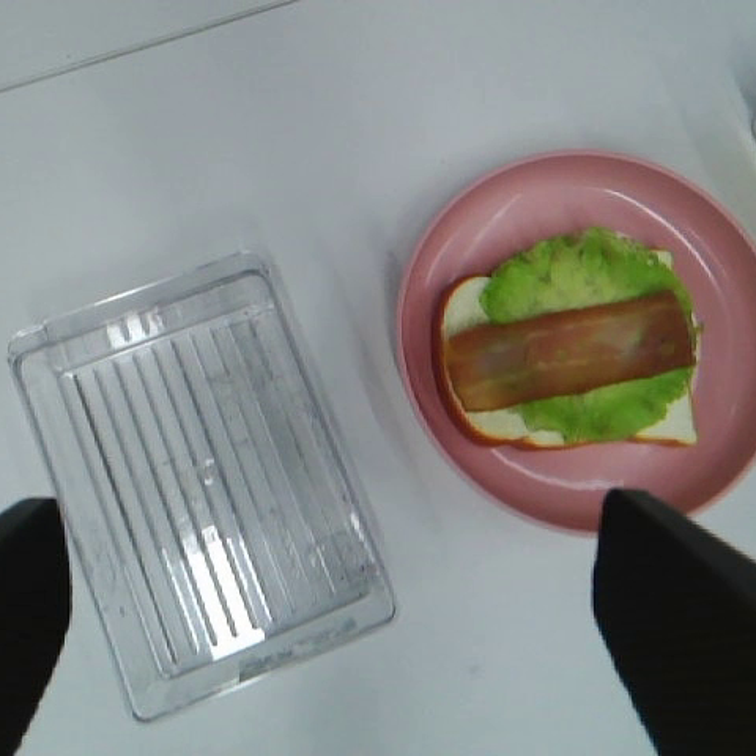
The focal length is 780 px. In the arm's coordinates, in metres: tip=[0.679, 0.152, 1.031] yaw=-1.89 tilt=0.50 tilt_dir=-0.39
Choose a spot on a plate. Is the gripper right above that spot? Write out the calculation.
Plate: at (539, 197)
Spot straight below the gripper: (296, 475)
Offset right in the image ≈ 0.134 m
Offset up in the image ≈ 0.157 m
Image right, in the arm's axes = (cos(yaw), sin(yaw)) = (cos(-1.89), sin(-1.89)) = (-0.314, -0.949)
Image up, in the arm's axes = (-sin(yaw), cos(yaw)) = (0.949, -0.314)
Move = offset right × image right + offset up × image up = 0.134 × (-0.314, -0.949) + 0.157 × (0.949, -0.314) = (0.107, -0.176) m
Target = tip + move = (0.679, 0.152) + (0.107, -0.176) = (0.786, -0.024) m
Distance to move = √(0.107² + (-0.176)²) = 0.206 m
Lined up (within 0.02 m)? 0.206 ≥ 0.02, so no
